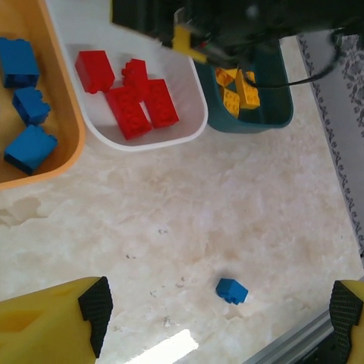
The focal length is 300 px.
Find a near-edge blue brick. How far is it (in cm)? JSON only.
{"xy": [231, 290], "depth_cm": 40.7}
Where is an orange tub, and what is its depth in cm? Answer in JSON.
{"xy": [61, 106], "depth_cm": 32.2}
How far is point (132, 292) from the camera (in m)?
0.361
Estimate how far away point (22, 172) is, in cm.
31.7
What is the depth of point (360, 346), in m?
0.076
